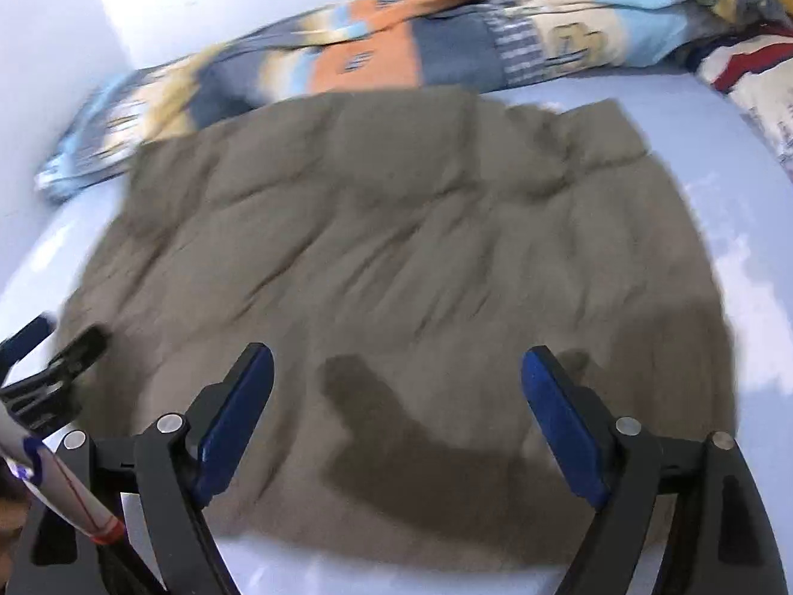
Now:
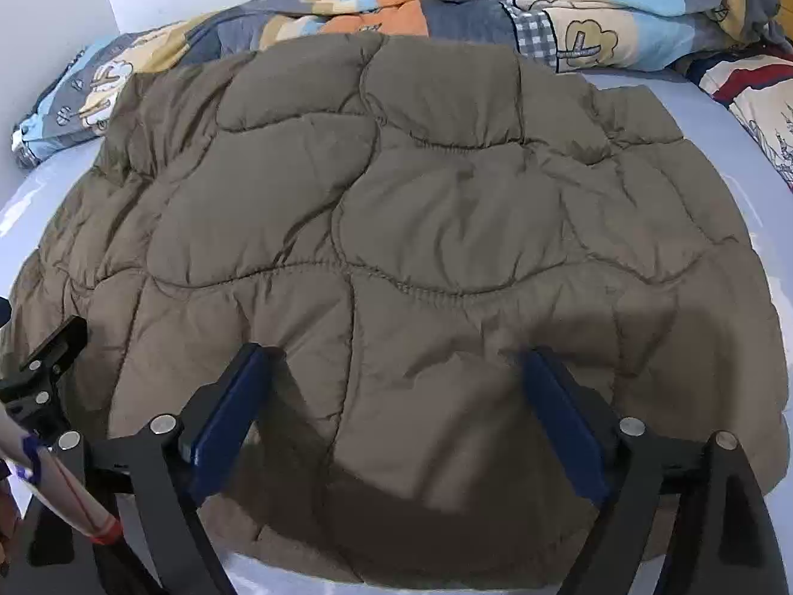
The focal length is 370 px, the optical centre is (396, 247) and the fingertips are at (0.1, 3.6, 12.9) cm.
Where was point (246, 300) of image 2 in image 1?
[220, 348]
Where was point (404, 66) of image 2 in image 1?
[360, 129]
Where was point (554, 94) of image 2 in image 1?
[505, 133]
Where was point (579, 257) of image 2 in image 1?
[494, 308]
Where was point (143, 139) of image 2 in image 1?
[151, 207]
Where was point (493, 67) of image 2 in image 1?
[441, 118]
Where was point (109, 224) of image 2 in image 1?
[130, 282]
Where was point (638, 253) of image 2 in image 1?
[560, 298]
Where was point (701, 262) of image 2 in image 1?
[636, 299]
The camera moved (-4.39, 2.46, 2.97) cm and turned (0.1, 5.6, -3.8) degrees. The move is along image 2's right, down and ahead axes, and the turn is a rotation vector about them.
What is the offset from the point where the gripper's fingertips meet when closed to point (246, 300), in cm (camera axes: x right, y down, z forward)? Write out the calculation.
Same point in image 1: (220, 348)
Lens distortion: too large to triangulate
Depth ≈ 11.9 cm
Right of the camera ≈ -5.2 cm
Down from the camera ≈ 1.8 cm
Offset = (right, down, depth) − fingertips = (-5.2, 1.8, 11.9) − (0.1, 3.6, 12.9) = (-5.3, -1.8, -1.0) cm
Would closing now pinch that exact spot? no
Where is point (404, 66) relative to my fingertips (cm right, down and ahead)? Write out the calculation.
Same point in image 1: (360, 129)
Lens distortion: large, but it has little effect on this depth
Corrected for the turn = (360, 129) rotated by (-0.1, -5.6, 3.8) degrees = (331, 125)
Disparity in x = 331 − 404 = -73 px
Pixels from centre = 331 − 396 = -65 px
Depth = (focal length × move right − pixels from centre × move ahead) / disparity = (370 × (-4.39) − (-65) × 2.97) / (-73) = (-1624.3 − (-193.05)) / (-73) = -1431.25 / (-73) = 19.6 cm
Right of the camera ≈ 0.4 cm
Down from the camera ≈ -10.5 cm
Offset = (right, down, depth) − fingertips = (0.4, -10.5, 19.6) − (0.1, 3.6, 12.9) = (0.3, -14.1, 6.7) cm
Would closing now pinch that exact spot? no
